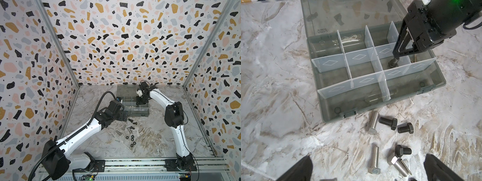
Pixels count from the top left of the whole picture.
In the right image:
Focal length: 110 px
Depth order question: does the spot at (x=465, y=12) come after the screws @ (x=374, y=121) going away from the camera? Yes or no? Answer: No
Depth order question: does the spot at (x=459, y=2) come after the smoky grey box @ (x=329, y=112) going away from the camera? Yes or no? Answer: No
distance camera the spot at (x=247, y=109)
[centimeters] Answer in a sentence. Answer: The spot at (x=247, y=109) lies at roughly 27.6 centimeters from the camera.
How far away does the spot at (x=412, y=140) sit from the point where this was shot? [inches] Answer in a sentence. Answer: The estimated depth of the spot at (x=412, y=140) from the camera is 10.5 inches.
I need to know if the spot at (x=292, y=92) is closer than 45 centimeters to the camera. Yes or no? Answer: Yes
